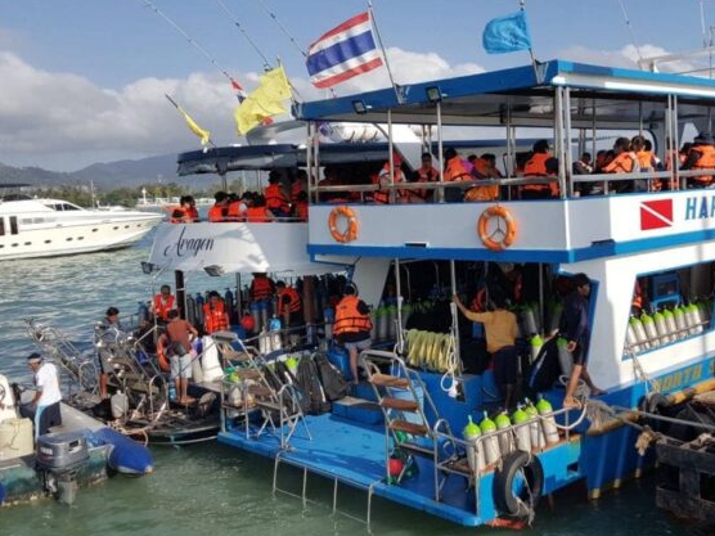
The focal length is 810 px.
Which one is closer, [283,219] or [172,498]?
[172,498]

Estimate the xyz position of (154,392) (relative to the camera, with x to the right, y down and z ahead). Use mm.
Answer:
(-3008, 1853, 12052)

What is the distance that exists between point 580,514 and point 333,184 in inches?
254

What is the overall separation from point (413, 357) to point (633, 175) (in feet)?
11.7

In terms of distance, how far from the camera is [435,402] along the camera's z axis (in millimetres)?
9858

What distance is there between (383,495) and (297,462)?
1.38 meters

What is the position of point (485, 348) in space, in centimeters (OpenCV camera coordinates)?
(163, 103, 1026)

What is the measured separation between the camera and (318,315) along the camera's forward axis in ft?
43.0

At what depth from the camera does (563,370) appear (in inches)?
360

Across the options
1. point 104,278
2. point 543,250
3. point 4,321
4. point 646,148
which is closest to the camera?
point 543,250

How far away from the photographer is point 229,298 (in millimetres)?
14824

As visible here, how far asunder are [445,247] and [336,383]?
2502mm

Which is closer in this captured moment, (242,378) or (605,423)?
(605,423)

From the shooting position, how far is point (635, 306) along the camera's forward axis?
33.0 feet

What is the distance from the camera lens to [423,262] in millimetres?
13214

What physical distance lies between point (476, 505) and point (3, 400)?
693 cm

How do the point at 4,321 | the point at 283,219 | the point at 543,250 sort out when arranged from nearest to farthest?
the point at 543,250 → the point at 283,219 → the point at 4,321

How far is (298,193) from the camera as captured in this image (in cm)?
1282

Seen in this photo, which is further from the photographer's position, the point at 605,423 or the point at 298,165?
the point at 298,165

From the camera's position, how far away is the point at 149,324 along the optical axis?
45.3 feet

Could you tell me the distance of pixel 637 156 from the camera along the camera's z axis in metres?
9.76

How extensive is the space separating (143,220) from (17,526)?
45940 millimetres

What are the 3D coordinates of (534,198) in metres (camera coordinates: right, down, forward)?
(1.97, -0.77, 8.91)
